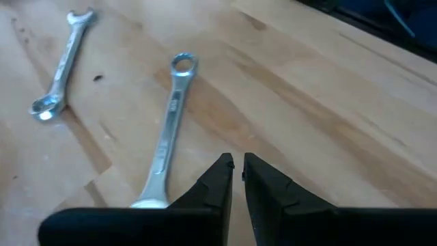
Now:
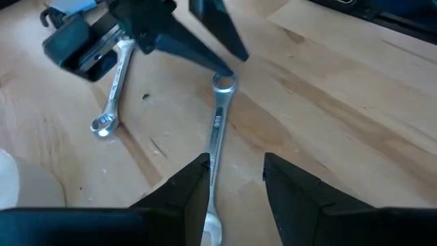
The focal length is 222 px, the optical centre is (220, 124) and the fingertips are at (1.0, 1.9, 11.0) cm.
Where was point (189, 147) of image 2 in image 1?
[142, 132]
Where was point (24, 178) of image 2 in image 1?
out of view
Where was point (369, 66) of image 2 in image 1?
[326, 56]
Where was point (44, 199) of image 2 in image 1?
out of view
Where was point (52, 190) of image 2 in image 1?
out of view
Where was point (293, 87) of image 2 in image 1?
[253, 73]
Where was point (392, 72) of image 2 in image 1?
[346, 63]
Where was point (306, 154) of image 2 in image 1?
[262, 139]
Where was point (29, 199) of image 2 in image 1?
out of view
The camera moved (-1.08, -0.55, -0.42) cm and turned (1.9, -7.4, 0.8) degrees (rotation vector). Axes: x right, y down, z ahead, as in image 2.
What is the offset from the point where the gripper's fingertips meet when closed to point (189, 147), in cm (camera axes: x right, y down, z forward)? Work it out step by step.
Match in image 1: (142, 132)
Lens distortion: small
With the camera's turn undone = (142, 132) rotated by (-1.9, 7.4, -0.8) degrees = (173, 140)
Shift in x = 173 − 189 = -16 px
Pixels from centre = 173 − 220 = -47 px
Depth = (focal length × move right − pixels from centre × move ahead) ÷ shift = (222 × (-1.08) − (-47) × (-0.42)) ÷ (-16) = (-239.76 − 19.74) ÷ (-16) = -259.5 ÷ (-16) = 16.2 cm
Right of the camera = (x − centre x) × depth ÷ focal length = (189 − 220) × 16.2 ÷ 222 = -2.3 cm
Down from the camera = (y − centre y) × depth ÷ focal length = (147 − 124) × 16.2 ÷ 222 = 1.7 cm
Offset = (right, down, depth) − fingertips = (-2.3, 1.7, 16.2) − (1.0, 1.9, 11.0) = (-3.3, -0.2, 5.2) cm
Would the fingertips close on that exact spot? no
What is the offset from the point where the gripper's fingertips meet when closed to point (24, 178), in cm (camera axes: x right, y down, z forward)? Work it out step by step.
Match in image 1: out of view, so can't triangulate
Estimated depth ≈ 13.3 cm
Right of the camera ≈ -11.9 cm
Down from the camera ≈ 3.2 cm
Offset = (right, down, depth) − fingertips = (-11.9, 3.2, 13.3) − (1.0, 1.9, 11.0) = (-12.9, 1.3, 2.3) cm
Would the fingertips close on that exact spot? no
